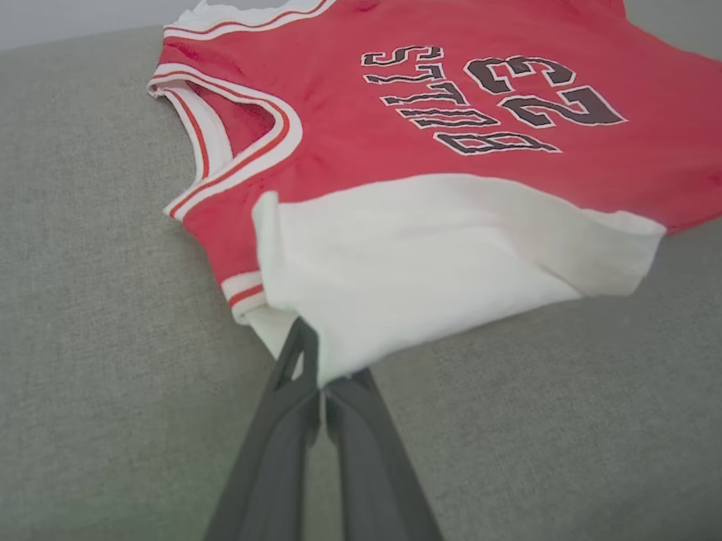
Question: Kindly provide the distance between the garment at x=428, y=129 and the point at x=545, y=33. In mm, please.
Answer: About 171 millimeters.

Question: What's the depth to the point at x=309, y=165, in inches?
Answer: About 8.6 inches.

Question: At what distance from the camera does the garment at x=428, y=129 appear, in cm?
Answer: About 24.7 centimeters.

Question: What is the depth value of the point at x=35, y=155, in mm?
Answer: About 228 millimeters.

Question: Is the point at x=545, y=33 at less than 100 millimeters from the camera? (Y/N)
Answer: N.

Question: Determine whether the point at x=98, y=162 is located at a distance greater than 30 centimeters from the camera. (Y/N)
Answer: N.

